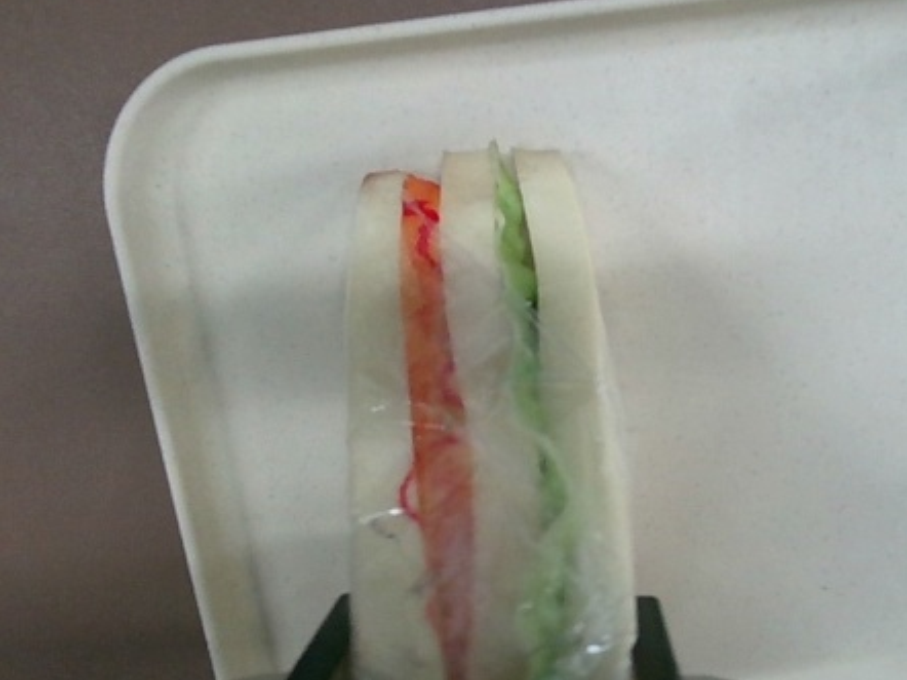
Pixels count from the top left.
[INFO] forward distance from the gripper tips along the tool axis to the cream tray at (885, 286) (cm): 3
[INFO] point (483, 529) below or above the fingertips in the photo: above
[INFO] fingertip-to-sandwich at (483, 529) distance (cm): 5
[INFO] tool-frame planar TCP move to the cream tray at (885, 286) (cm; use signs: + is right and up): (9, 7)
